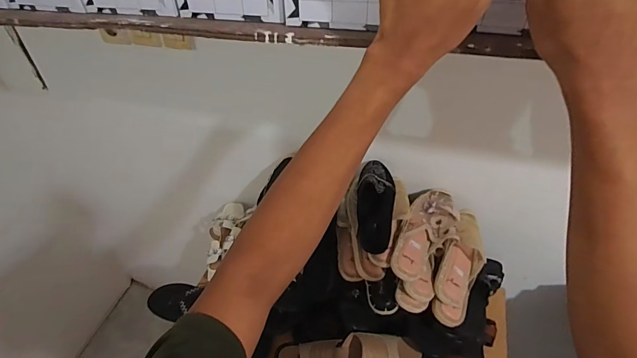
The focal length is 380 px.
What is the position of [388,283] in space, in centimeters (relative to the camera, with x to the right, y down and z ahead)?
(14.6, 22.1, 79.9)

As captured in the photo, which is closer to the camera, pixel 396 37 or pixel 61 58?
pixel 396 37

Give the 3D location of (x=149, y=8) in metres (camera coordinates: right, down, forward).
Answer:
(-0.225, -0.224, 0.495)

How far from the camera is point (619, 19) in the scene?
28.6cm

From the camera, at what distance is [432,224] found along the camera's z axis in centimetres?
82.8

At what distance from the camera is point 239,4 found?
0.460m

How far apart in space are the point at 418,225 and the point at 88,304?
1759 mm

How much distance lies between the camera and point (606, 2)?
28.5 centimetres

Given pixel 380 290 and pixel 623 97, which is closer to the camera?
pixel 623 97

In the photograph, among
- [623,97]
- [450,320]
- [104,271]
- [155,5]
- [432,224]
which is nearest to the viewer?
[623,97]

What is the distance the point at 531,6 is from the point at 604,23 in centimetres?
5.3

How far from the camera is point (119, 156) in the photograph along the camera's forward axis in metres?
1.842

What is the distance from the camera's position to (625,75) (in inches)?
11.54

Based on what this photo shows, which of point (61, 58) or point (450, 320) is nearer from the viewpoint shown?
point (450, 320)

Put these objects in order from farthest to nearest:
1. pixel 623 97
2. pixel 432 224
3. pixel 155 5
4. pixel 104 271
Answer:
pixel 104 271 → pixel 432 224 → pixel 155 5 → pixel 623 97

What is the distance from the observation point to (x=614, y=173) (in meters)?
0.299

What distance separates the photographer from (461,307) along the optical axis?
0.766 metres

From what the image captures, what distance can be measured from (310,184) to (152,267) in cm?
195.7

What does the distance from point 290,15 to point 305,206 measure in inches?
9.06

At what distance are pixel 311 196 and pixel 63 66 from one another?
4.858 feet

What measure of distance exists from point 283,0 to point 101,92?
1504 mm

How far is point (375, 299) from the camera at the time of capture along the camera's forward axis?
2.594 feet

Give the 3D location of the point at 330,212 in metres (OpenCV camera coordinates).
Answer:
(0.011, 0.033, 0.365)
